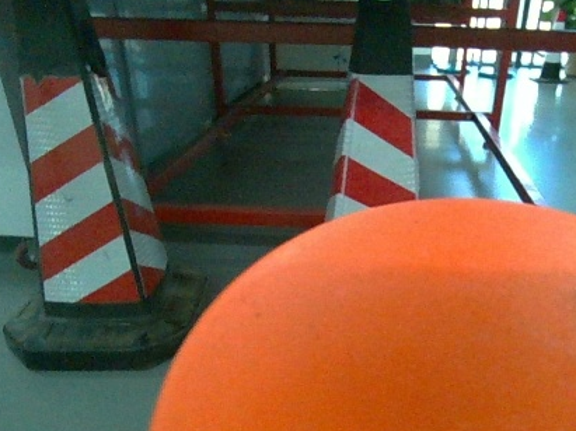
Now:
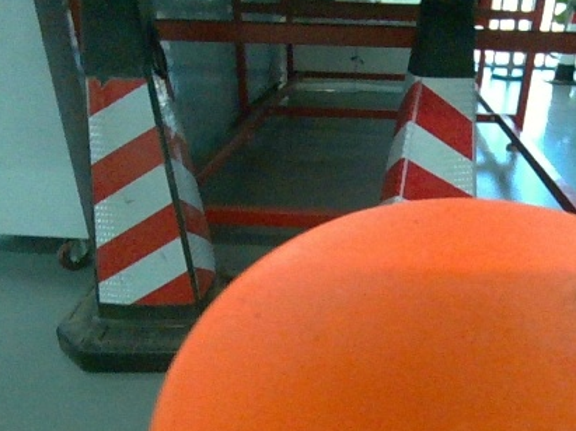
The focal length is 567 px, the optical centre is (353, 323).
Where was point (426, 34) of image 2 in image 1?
[363, 31]
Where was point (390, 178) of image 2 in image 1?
[335, 176]
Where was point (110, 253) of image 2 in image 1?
[52, 252]
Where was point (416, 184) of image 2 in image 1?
[358, 181]
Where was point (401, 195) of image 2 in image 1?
[342, 192]
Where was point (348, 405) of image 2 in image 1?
moved
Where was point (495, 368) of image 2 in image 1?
moved
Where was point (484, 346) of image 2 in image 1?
moved
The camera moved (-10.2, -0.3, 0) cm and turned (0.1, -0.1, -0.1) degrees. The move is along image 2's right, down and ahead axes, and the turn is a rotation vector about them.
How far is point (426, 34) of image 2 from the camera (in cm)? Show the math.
Same point in image 1: (363, 31)
Lens distortion: small
With the camera's turn undone = (363, 31) rotated by (-0.1, 0.1, 0.1) degrees = (364, 32)
Parallax in x = 364 − 426 = -62 px
Pixels from centre = 364 − 353 = 11 px
Depth = (focal length × move right − pixels from centre × move ahead) ÷ parallax = (567 × (-10.2) − 11 × 0) ÷ (-62) = (-5783.4 − 0) ÷ (-62) = -5783.4 ÷ (-62) = 93.3 cm
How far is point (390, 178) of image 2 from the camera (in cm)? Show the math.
Same point in image 1: (335, 176)
Lens distortion: small
With the camera's turn undone = (335, 176) rotated by (-0.1, 0.1, 0.1) degrees = (336, 177)
Parallax in x = 336 − 390 = -54 px
Pixels from centre = 336 − 353 = -17 px
Depth = (focal length × move right − pixels from centre × move ahead) ÷ parallax = (567 × (-10.2) − (-17) × 0) ÷ (-54) = (-5783.4 − 0) ÷ (-54) = -5783.4 ÷ (-54) = 107.1 cm
